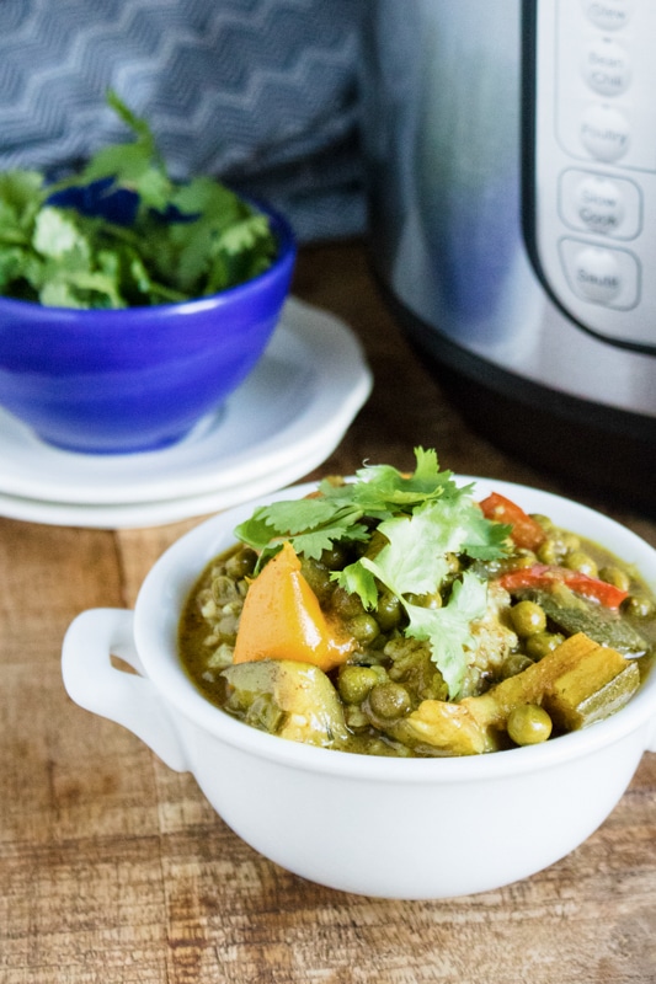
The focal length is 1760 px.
Estimate the distance from the camera to the orange carrot chunk near 288,619. [cm] 39.7
Need depth of the red pepper strip near 566,578 from the camera. [cm] 43.4
the depth at the spot at 579,424? [cm] 52.0
What's the distance from my viewpoint to the bowl handle near 117,682? [cm] 42.4
I want the one farther from the camera, the spot at 11,379 or the fresh cilantro bunch near 405,551. spot at 11,379
